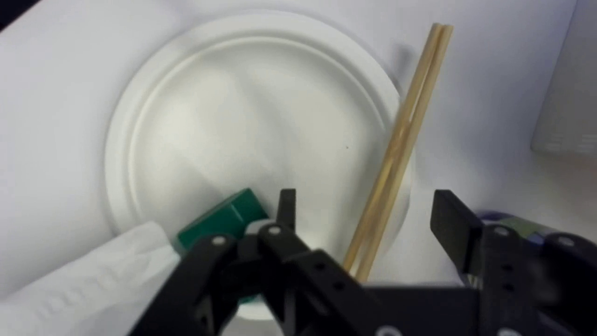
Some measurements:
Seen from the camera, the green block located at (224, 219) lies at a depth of 157 millimeters.
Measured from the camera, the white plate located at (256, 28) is 182 millimeters away.
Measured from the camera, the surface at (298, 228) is 200 millimeters away.
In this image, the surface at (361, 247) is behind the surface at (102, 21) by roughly 34 millimeters.
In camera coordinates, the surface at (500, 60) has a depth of 208 millimeters.
